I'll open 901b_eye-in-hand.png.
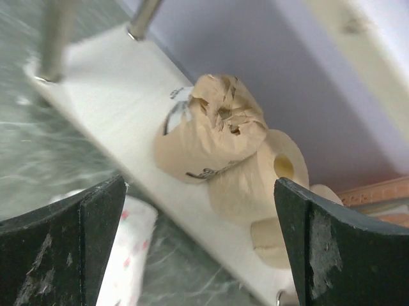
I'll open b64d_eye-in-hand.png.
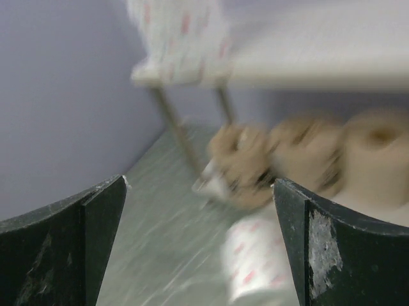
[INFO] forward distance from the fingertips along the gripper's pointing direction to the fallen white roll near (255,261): 2.5 cm
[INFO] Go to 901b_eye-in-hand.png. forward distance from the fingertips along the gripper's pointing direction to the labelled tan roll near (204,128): 10.4 cm
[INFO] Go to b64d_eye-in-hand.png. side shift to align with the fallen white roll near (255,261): Right 7.1 cm
